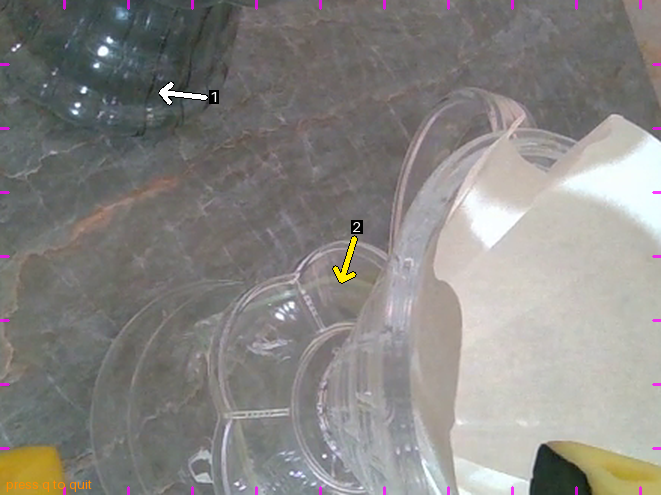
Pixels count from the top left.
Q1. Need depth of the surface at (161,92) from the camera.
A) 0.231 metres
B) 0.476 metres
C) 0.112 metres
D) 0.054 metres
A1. A

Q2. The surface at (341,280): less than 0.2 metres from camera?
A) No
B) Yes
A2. A

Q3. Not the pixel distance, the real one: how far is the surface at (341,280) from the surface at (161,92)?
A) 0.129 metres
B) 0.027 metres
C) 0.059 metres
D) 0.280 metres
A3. A

